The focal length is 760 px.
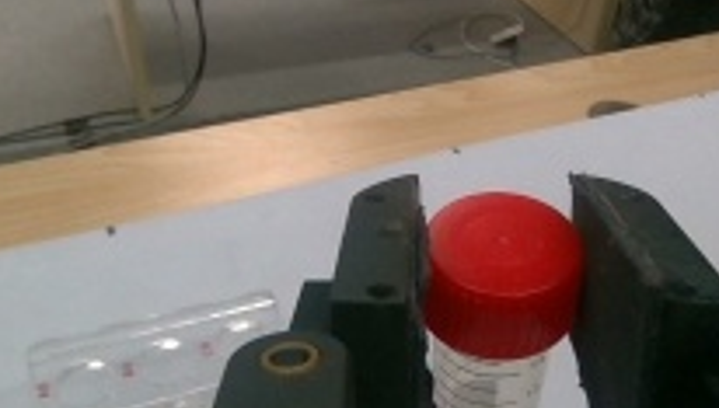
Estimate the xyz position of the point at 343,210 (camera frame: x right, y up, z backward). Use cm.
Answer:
(-0.7, -0.4, -40.9)

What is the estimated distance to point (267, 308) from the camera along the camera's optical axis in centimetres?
25.8

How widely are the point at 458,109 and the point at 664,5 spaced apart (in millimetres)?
1207

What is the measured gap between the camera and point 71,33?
1988 mm

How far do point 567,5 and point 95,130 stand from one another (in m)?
1.229

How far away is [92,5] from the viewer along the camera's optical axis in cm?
211.9

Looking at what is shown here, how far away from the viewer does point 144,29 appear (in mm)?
1954

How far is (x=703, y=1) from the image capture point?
146.2 centimetres

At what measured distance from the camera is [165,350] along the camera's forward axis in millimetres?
243

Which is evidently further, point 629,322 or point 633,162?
point 633,162

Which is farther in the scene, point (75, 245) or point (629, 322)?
point (75, 245)

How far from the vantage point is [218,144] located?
486 millimetres

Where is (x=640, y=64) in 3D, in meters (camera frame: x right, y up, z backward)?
(0.225, 0.111, -0.592)

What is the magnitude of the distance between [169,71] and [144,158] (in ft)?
4.652

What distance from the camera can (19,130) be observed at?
5.387 ft

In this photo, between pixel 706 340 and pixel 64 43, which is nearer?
pixel 706 340

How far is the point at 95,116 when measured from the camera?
1.697 metres

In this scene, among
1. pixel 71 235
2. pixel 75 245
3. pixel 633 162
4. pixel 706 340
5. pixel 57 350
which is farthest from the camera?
pixel 633 162

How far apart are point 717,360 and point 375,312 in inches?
1.39

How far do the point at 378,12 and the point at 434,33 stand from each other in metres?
0.188

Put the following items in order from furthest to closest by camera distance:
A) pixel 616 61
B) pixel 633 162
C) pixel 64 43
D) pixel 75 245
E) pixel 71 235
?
pixel 64 43 → pixel 616 61 → pixel 633 162 → pixel 71 235 → pixel 75 245

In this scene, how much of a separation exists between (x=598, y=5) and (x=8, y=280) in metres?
1.778

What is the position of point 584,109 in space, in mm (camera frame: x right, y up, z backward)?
(162, 67, -536)
